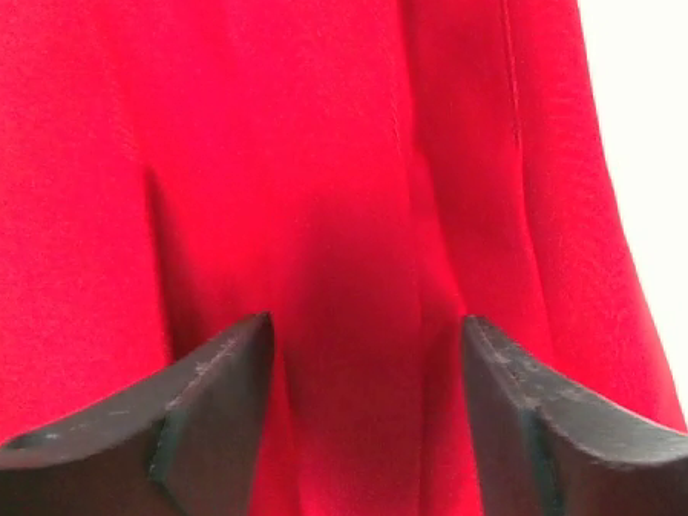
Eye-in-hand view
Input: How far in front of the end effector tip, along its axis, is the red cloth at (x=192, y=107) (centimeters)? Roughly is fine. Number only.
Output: 5
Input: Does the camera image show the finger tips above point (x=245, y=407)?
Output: yes
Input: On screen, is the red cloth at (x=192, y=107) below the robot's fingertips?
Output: no
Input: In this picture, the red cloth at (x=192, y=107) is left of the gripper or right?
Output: left
